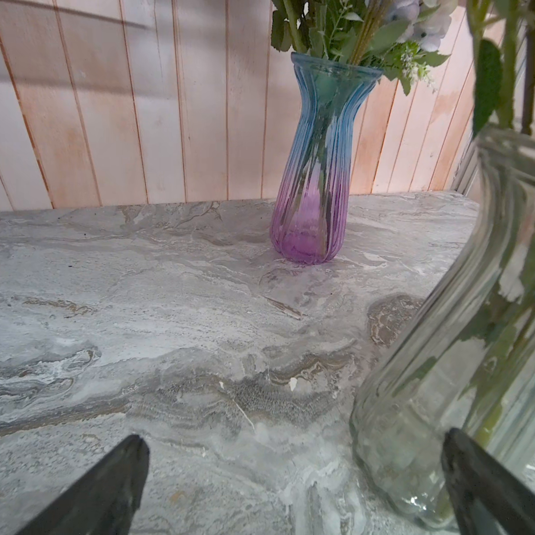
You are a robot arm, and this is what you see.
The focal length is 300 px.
finger alignment to the tall vase at (312, 185)	2 cm to the right and 1 cm up
forward gap from fingertips along the gripper's axis to the tall vase at (312, 185)	31 cm
